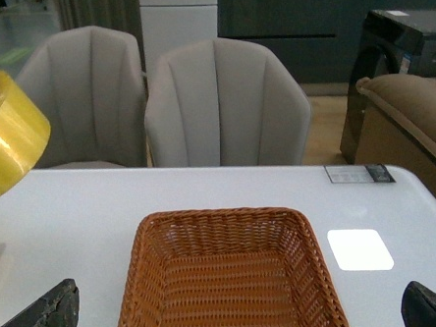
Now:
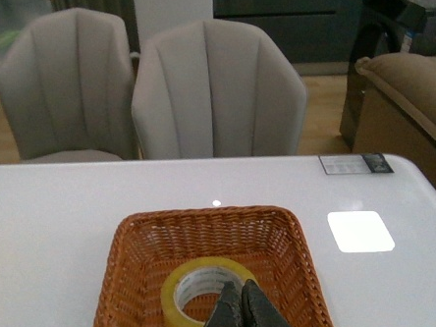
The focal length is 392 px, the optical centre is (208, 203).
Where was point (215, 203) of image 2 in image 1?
[228, 206]
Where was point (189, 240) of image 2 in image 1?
[205, 238]
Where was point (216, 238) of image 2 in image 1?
[231, 237]
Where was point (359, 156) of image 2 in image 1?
[363, 167]
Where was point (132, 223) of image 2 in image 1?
[152, 221]
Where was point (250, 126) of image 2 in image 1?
[257, 139]
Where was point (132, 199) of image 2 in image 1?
[147, 203]
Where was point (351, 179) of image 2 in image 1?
[355, 187]
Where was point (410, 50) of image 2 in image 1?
[409, 71]
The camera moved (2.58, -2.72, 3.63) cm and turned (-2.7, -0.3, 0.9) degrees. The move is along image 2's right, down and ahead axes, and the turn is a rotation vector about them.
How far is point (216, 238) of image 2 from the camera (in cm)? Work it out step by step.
Match in image 1: (231, 237)
Lens distortion: small
Corrected for the turn = (231, 237) rotated by (2.7, 0.3, -0.9) degrees = (233, 218)
Shift in y = 218 - 238 = -20 px
Pixels from centre = 218 - 203 = 15 px
Depth = (focal length * move down - pixels from centre * move ahead) / shift = (392 * (-2.72) - 15 * 3.63) / (-20) = (-1066.24 - 54.45) / (-20) = -1120.69 / (-20) = 56.0 cm
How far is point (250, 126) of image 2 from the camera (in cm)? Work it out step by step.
Match in image 1: (257, 139)
Lens distortion: small
Corrected for the turn = (257, 139) rotated by (2.7, 0.3, -0.9) degrees = (258, 119)
Shift in x = 258 - 250 = 8 px, too small to triangulate
Estimated depth: about 113.3 cm
